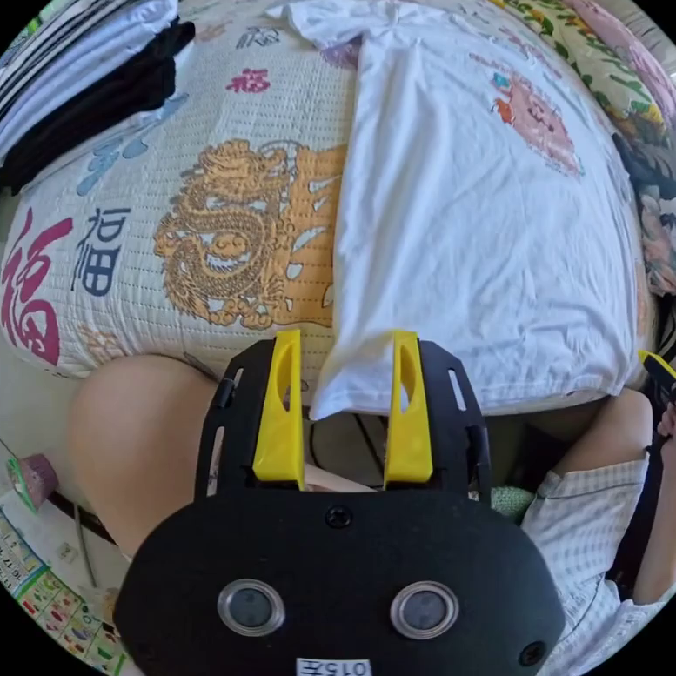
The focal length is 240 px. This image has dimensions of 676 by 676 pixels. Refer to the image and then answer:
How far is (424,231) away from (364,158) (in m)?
0.09

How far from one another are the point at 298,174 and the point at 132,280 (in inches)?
6.73

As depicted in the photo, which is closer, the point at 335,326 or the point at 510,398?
the point at 335,326

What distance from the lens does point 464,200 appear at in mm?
196

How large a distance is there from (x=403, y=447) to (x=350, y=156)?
0.711 feet

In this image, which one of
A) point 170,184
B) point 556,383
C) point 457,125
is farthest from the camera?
point 556,383

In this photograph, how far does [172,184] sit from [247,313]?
0.14 meters

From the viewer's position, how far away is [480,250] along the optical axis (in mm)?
203

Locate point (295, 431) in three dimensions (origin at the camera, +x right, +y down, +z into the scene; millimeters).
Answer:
(-13, 29, 73)

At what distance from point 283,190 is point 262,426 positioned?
0.18 metres

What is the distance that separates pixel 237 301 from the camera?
0.588 ft

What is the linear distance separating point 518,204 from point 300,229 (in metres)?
0.23

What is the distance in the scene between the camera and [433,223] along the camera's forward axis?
19.4cm

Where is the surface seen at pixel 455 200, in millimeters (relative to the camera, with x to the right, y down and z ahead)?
(113, -131, 195)

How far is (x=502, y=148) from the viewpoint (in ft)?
0.65

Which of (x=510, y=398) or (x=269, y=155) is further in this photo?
(x=510, y=398)

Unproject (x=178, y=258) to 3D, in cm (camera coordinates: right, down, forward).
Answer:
(-13.0, -6.2, 16.7)

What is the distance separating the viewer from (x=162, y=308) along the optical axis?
0.17 meters

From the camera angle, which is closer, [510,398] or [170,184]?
[170,184]

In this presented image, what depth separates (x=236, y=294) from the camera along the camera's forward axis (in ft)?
0.58

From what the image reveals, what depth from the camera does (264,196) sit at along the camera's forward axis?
0.18 meters

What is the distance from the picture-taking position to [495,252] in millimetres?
205

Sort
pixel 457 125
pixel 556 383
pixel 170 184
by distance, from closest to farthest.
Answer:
pixel 170 184
pixel 457 125
pixel 556 383
